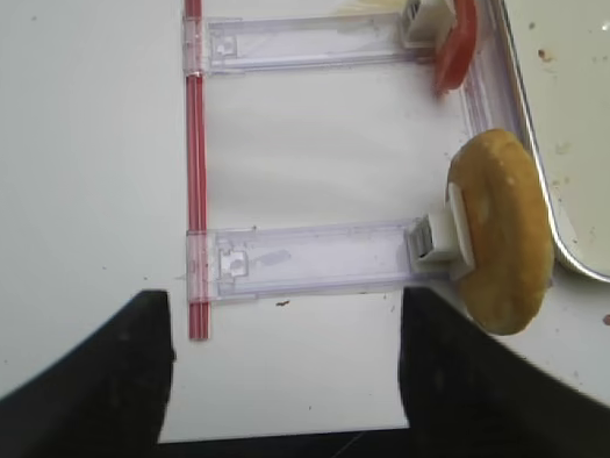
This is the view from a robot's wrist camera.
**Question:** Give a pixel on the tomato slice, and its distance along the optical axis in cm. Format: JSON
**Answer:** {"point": [466, 20], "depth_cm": 29.5}

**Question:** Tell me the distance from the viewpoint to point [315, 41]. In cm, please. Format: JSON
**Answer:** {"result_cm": 34.6}

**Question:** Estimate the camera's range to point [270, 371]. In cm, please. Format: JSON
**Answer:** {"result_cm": 29.5}

